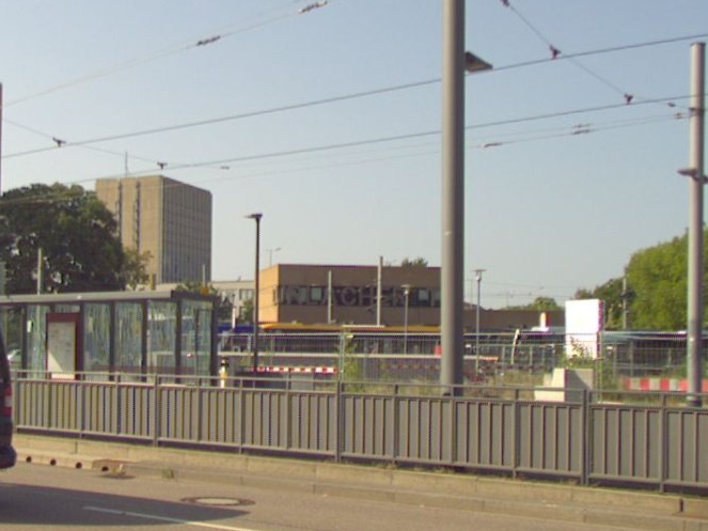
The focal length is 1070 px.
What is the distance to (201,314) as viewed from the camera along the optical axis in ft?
87.4

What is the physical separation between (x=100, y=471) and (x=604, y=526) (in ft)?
21.0

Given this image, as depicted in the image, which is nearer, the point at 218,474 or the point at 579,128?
the point at 218,474

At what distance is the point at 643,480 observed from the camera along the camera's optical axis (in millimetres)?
10833

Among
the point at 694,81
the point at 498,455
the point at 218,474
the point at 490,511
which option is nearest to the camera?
the point at 490,511

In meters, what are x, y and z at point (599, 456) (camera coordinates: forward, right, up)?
(11.07, 2.36, -1.85)

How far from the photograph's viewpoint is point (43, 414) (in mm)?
9044

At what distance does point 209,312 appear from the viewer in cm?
3256

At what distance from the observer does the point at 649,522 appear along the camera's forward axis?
10155 mm

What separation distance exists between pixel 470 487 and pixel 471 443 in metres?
0.46

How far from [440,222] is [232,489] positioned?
379 centimetres

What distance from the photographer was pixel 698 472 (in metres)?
10.6

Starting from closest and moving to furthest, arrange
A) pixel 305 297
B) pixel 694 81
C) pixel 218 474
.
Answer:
1. pixel 218 474
2. pixel 694 81
3. pixel 305 297

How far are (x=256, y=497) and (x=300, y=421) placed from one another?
1.47 metres

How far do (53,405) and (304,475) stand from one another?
4.04 m

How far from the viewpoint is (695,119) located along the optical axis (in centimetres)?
2135

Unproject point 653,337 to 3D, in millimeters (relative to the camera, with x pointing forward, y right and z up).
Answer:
(64716, 16580, -4094)

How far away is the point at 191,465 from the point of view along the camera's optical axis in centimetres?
1342

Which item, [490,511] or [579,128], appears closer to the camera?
[490,511]

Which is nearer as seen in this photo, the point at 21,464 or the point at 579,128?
the point at 21,464

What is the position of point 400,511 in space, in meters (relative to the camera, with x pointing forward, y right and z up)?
(10.89, 0.45, -2.41)

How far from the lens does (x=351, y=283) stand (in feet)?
257

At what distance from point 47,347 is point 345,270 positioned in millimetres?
68770
